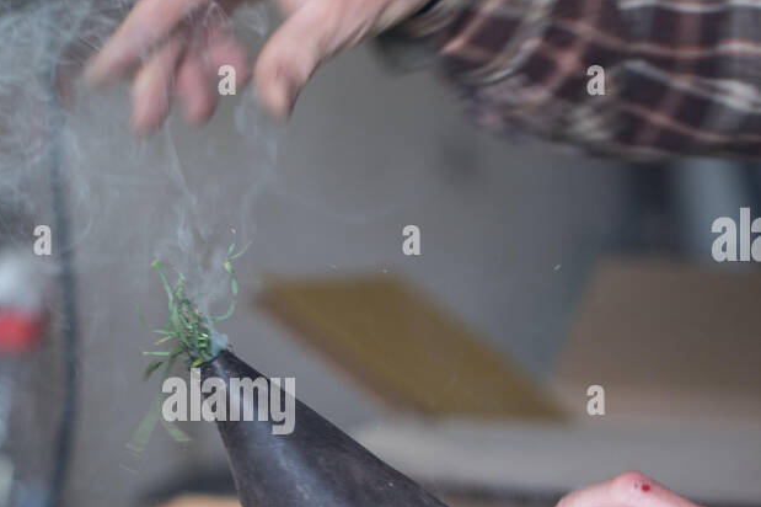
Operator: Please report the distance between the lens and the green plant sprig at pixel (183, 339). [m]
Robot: Roughly 0.967 metres.
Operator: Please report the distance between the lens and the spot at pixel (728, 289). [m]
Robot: Roughly 2.056 metres.
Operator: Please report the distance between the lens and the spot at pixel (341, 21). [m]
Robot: Roughly 0.995 metres.
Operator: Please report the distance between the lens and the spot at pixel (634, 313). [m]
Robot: Roughly 2.073 metres.
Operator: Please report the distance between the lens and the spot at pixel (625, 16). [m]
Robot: Roughly 1.169 metres.
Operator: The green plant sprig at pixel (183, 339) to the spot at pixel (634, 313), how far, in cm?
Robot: Best guess: 116.2 centimetres.
